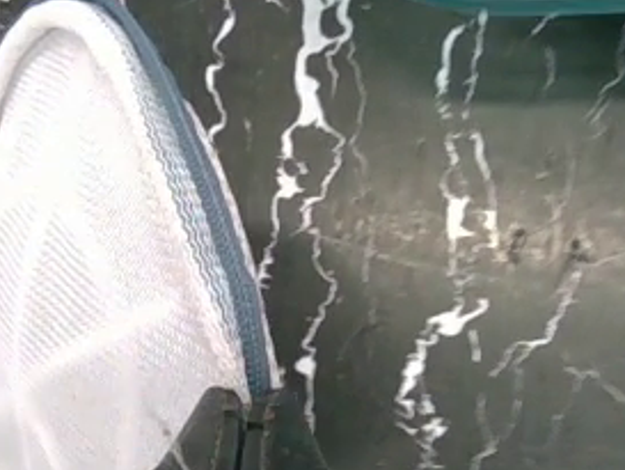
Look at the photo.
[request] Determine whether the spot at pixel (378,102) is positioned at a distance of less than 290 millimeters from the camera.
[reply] no
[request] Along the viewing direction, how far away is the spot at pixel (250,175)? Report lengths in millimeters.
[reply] From the lens, the spot at pixel (250,175) is about 387 millimeters away.
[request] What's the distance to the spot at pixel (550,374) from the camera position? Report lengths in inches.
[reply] The z-distance from the camera to the spot at pixel (550,374) is 14.3 inches.
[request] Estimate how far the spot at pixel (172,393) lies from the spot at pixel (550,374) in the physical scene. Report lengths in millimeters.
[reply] The distance from the spot at pixel (550,374) to the spot at pixel (172,393) is 218 millimeters.
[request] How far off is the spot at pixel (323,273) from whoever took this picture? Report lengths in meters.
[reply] Along the camera's viewing axis, the spot at pixel (323,273) is 0.379 meters out.
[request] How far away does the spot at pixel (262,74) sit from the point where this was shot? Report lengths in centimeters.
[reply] The spot at pixel (262,74) has a depth from the camera of 39.1 centimeters.
